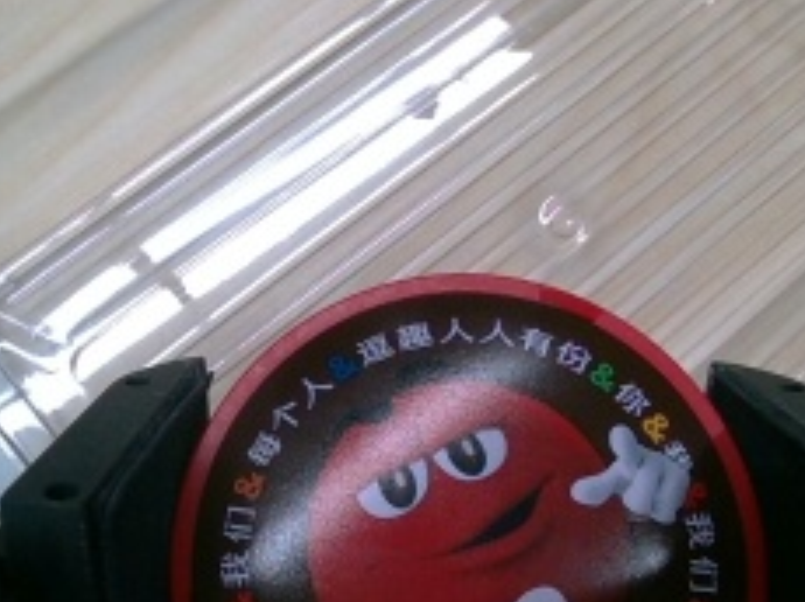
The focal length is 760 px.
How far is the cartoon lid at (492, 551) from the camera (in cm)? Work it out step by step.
Actual size ≈ 5.6 cm
Opposite edges: (176, 551), (761, 551)
Size in pixels = 761 - 176 = 585 px
Depth = focal length · actual size / size in pixels = 760 · 5.6 / 585 = 7.3 cm
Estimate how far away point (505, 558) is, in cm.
7.0
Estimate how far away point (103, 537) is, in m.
0.068
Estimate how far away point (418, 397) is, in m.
0.073
